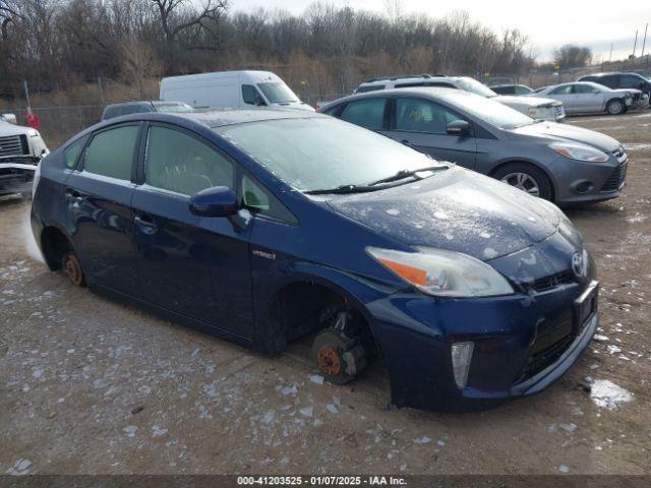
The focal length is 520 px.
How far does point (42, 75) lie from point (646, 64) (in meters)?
50.9

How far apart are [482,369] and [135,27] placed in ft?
172

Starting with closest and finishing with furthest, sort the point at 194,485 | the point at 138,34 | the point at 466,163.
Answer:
the point at 194,485, the point at 466,163, the point at 138,34

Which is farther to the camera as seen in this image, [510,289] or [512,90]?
[512,90]

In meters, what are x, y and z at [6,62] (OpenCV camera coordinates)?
(-21.10, -12.01, 34.50)

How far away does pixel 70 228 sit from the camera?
4242 millimetres

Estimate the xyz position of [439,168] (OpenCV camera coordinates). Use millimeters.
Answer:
(833, -552, 3797)

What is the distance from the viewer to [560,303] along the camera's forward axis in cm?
259

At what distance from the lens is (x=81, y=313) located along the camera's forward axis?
4.21 meters

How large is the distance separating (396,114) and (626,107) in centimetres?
1958

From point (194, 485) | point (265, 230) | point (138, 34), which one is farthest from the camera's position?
point (138, 34)

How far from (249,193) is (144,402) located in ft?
4.38

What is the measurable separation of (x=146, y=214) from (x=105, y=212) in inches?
21.2

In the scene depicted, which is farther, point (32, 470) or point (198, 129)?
point (198, 129)

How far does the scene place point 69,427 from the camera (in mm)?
2801

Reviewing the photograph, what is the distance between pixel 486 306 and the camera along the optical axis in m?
2.39

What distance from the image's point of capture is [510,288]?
2459 mm

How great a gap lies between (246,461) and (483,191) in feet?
6.98

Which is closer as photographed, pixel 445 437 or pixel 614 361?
pixel 445 437

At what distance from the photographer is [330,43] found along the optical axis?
5412 cm

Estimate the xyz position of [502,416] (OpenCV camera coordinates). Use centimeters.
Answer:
(90, 87, 264)

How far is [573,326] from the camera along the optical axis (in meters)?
2.69

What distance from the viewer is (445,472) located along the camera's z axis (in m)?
2.29
